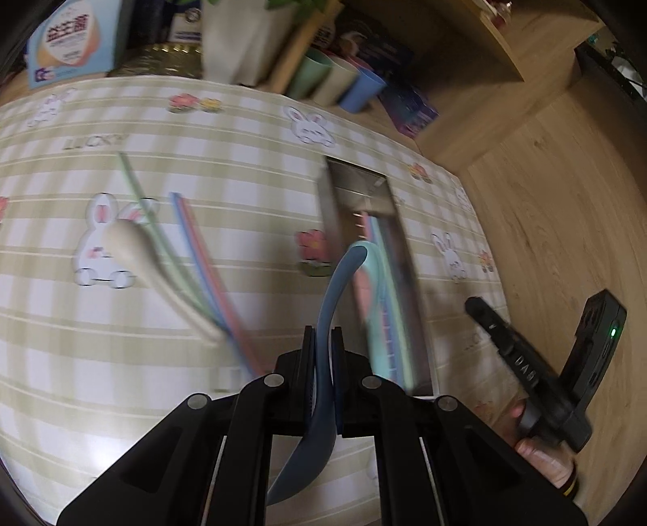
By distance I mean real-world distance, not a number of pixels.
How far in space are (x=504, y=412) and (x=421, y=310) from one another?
36.2 centimetres

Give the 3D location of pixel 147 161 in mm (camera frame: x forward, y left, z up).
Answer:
(198, 184, 114)

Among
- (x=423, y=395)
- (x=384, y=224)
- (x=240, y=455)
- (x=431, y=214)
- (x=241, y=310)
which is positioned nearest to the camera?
(x=240, y=455)

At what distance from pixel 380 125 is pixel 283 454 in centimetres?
65.2

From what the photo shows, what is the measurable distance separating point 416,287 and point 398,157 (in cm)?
31.7

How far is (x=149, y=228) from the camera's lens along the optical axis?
7.10 inches

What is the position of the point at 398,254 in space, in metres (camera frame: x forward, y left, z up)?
(0.281, -0.090, 0.016)

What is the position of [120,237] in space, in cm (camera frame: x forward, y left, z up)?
(16.0, 17.3, 2.7)

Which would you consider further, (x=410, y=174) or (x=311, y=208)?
(x=410, y=174)

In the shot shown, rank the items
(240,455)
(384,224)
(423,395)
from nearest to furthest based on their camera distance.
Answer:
(240,455) → (423,395) → (384,224)

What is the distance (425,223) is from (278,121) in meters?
0.288

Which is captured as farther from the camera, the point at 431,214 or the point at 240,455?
the point at 431,214

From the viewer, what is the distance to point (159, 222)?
0.613 feet

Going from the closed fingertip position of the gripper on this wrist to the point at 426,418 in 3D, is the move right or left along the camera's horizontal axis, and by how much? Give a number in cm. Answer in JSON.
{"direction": "right", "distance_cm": 3.4}

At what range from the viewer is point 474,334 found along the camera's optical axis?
1.150 feet

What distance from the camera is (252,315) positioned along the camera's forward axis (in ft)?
0.659

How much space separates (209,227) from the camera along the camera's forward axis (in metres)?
0.210

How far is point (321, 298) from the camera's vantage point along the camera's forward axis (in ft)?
0.785

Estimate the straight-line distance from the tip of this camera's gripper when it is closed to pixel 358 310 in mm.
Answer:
81

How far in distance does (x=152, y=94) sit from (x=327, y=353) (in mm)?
399

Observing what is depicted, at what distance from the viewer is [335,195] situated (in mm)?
246

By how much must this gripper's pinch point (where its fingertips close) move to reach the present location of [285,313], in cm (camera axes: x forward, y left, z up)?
(8.5, 3.2, -0.4)

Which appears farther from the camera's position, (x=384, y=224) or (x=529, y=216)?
(x=529, y=216)

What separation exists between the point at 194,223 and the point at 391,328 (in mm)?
221

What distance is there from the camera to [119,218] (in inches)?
6.58

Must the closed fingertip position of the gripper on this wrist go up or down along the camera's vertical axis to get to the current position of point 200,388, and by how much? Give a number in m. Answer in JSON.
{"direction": "down", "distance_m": 0.056}

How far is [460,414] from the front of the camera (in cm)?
5.8
